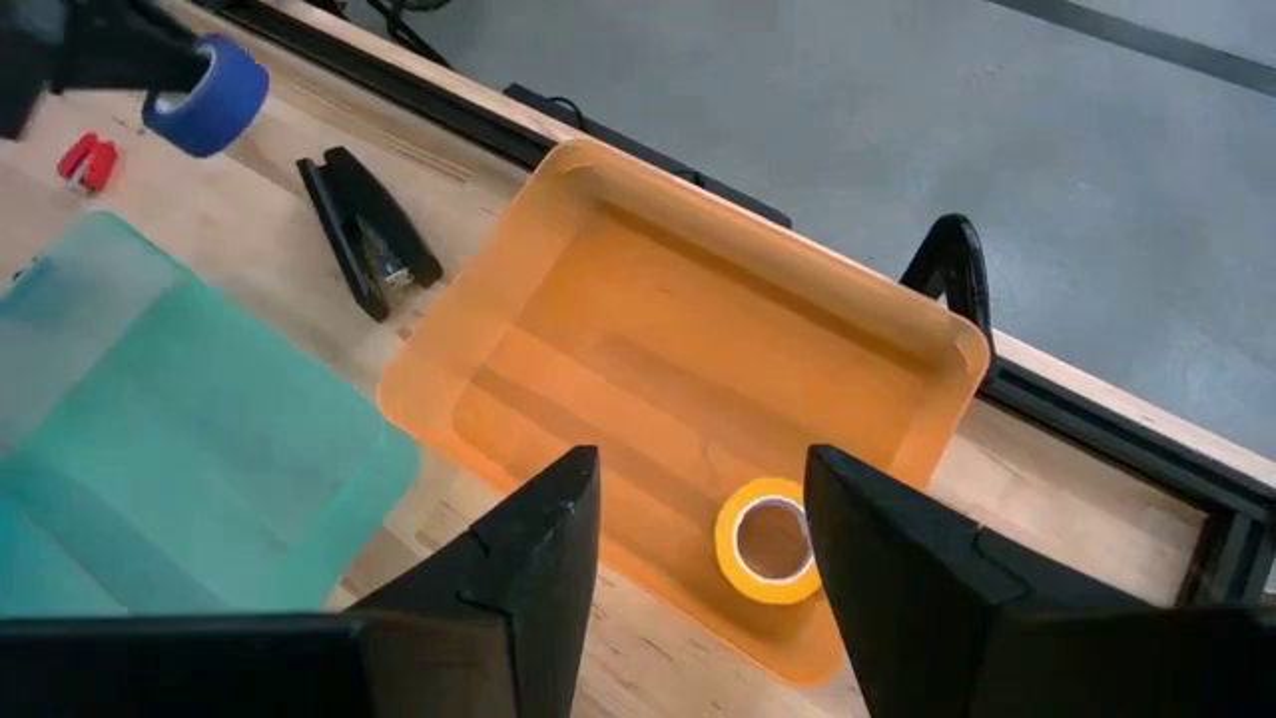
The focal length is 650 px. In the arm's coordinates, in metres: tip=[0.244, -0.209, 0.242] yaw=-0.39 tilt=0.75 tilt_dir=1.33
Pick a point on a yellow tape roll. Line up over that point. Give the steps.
Yellow tape roll: pixel (768, 491)
Spot straight below the gripper: (736, 567)
Offset right in the picture ≈ 0.018 m
Offset up in the picture ≈ 0.037 m
Picture right, in the arm's axes = (cos(yaw), sin(yaw)) = (cos(-0.39), sin(-0.39)) = (0.925, -0.380)
Picture up, in the arm's axes = (-sin(yaw), cos(yaw)) = (0.380, 0.925)
Move = offset right × picture right + offset up × picture up = 0.018 × (0.925, -0.380) + 0.037 × (0.380, 0.925) = (0.031, 0.027) m
Goal = tip + move = (0.244, -0.209) + (0.031, 0.027) = (0.275, -0.182) m
Length of the move = √(0.031² + 0.027²) = 0.041 m
Lined up before the move (within 0.02 m)? 0.041 ≥ 0.02, so no
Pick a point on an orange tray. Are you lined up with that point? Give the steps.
Orange tray: pixel (648, 330)
Spot straight below the gripper: (736, 567)
Offset right in the picture ≈ -0.045 m
Offset up in the picture ≈ 0.139 m
Picture right, in the arm's axes = (cos(yaw), sin(yaw)) = (cos(-0.39), sin(-0.39)) = (0.925, -0.380)
Picture up, in the arm's axes = (-sin(yaw), cos(yaw)) = (0.380, 0.925)
Move = offset right × picture right + offset up × picture up = -0.045 × (0.925, -0.380) + 0.139 × (0.380, 0.925) = (0.011, 0.146) m
Goal = tip + move = (0.244, -0.209) + (0.011, 0.146) = (0.255, -0.063) m
Length of the move = √(0.011² + 0.146²) = 0.146 m
Lined up (within 0.02 m)? 0.146 ≥ 0.02, so no
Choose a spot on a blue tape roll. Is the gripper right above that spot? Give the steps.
Blue tape roll: pixel (202, 120)
Spot straight below the gripper: (736, 567)
Offset right in the picture ≈ -0.253 m
Offset up in the picture ≈ 0.208 m
Picture right, in the arm's axes = (cos(yaw), sin(yaw)) = (cos(-0.39), sin(-0.39)) = (0.925, -0.380)
Picture up, in the arm's axes = (-sin(yaw), cos(yaw)) = (0.380, 0.925)
Move = offset right × picture right + offset up × picture up = -0.253 × (0.925, -0.380) + 0.208 × (0.380, 0.925) = (-0.155, 0.289) m
Goal = tip + move = (0.244, -0.209) + (-0.155, 0.289) = (0.089, 0.080) m
Length of the move = √((-0.155)² + 0.289²) = 0.328 m
Lined up (within 0.02 m)? 0.328 ≥ 0.02, so no
